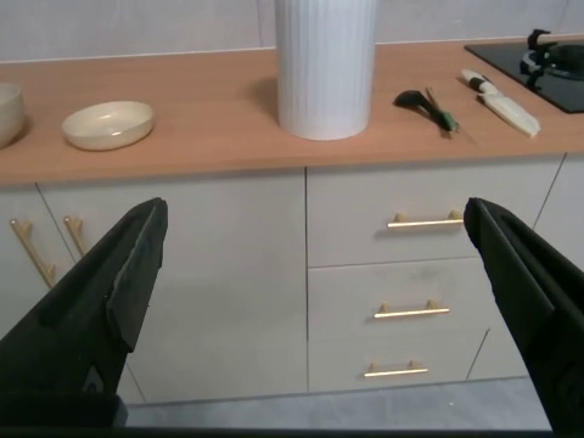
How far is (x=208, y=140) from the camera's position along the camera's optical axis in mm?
563

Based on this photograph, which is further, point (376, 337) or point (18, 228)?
point (376, 337)

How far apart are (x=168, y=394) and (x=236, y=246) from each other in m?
0.50

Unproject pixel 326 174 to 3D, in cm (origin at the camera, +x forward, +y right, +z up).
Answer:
(55.6, 4.9, 6.2)

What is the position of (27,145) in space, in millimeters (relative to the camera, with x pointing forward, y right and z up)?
(573, -381, 106)

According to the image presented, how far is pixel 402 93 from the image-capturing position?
640 millimetres

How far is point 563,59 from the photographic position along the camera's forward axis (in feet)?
2.54

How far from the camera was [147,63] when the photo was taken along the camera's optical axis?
912 millimetres

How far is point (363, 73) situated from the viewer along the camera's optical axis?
520 mm

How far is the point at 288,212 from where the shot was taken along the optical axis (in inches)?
23.39

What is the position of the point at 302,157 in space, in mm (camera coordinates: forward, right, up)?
(520, 14, 80)

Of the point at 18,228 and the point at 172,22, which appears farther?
the point at 172,22

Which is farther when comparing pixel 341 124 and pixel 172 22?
pixel 172 22

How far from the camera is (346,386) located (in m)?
0.90

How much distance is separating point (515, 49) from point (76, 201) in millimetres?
945

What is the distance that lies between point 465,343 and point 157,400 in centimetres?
70.4

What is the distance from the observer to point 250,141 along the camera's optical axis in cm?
55.5

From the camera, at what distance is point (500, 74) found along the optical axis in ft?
2.52

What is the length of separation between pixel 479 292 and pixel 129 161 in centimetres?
63.6

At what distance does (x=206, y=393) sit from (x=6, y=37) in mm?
945

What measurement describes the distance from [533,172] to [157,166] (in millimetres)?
529
